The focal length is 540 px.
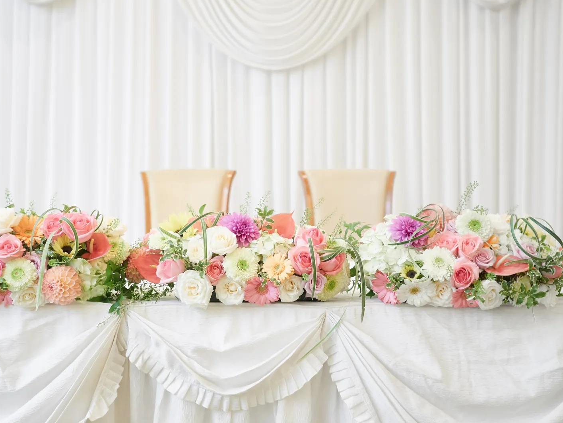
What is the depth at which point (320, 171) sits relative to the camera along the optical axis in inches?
108

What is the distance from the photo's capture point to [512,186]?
11.8 ft

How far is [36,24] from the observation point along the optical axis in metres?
3.53

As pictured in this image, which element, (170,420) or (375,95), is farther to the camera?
(375,95)

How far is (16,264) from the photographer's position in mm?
1156

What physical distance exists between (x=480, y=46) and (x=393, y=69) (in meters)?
0.57

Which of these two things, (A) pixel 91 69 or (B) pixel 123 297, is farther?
(A) pixel 91 69

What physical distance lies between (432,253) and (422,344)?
208 millimetres

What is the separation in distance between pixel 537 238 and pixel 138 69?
2.86m

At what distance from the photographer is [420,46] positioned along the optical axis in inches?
139

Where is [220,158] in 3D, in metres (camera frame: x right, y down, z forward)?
(-0.40, -0.35, 3.53)

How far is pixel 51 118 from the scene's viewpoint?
352 centimetres

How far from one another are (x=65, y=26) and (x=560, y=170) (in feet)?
10.9

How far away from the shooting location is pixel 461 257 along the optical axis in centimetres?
121

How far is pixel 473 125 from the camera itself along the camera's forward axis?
3532 millimetres

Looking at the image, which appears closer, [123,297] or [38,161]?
[123,297]

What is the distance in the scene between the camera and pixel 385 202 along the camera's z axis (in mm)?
2741

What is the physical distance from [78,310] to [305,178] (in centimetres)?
170

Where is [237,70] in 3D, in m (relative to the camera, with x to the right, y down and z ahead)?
(-0.29, -0.91, 3.50)

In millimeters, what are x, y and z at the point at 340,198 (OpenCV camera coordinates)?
(294, -66, 2708)

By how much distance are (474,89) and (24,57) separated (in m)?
2.95
